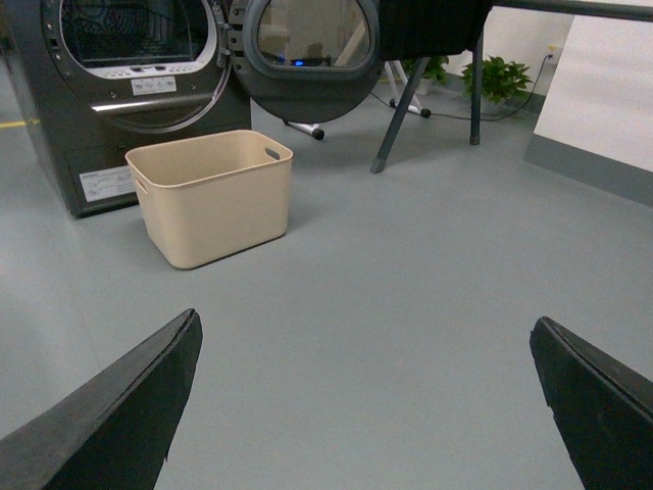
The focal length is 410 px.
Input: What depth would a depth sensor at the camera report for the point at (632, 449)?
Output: ~72 millimeters
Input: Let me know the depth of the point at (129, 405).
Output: ~70 millimeters
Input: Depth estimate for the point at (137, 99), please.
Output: ~1089 millimeters
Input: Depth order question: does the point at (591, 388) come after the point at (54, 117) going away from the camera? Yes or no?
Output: No
